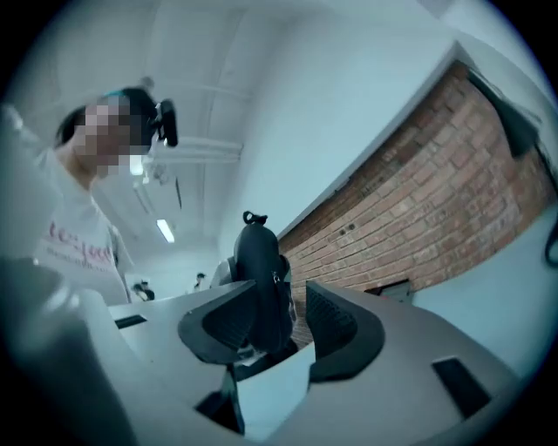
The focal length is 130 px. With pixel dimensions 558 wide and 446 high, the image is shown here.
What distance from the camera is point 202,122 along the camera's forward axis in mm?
1443

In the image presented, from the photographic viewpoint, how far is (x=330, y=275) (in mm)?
840

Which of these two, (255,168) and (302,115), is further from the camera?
(255,168)

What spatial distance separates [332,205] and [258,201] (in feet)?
2.541

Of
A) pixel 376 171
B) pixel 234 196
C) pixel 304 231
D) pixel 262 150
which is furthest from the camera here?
pixel 234 196

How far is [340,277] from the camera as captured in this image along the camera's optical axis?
0.776 meters

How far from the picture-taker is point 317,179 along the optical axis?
73.2cm

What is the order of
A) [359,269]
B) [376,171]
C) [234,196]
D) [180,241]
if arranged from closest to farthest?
[376,171] → [359,269] → [234,196] → [180,241]

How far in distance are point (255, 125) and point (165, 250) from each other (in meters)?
3.751

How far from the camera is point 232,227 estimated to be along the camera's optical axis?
2114mm

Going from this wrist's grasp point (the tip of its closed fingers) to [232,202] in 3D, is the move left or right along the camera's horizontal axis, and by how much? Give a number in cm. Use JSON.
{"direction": "left", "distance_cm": 74.2}

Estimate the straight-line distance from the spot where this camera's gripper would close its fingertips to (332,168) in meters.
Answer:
0.689

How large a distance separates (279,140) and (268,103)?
0.542m

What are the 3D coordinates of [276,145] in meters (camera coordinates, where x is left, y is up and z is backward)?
(0.014, 0.614, -1.036)

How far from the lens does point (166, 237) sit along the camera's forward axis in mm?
2798

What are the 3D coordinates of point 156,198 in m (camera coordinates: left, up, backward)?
(2.256, 0.373, -1.916)

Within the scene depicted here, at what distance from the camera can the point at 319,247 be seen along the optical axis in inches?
36.27

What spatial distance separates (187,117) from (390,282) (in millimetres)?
2557

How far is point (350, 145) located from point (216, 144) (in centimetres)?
170.9

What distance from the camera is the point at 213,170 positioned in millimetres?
2005

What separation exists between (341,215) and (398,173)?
1.276 feet

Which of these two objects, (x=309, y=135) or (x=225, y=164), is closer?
(x=309, y=135)

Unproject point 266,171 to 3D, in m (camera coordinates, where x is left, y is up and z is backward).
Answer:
(0.113, 0.443, -1.194)

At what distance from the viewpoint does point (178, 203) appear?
2.262 m

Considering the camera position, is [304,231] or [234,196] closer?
[304,231]

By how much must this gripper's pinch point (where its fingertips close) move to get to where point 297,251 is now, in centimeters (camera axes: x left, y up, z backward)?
(-17.6, -23.6, -102.1)

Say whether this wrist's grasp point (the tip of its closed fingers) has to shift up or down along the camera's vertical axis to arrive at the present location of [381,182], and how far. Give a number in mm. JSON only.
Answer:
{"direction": "up", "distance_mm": 232}
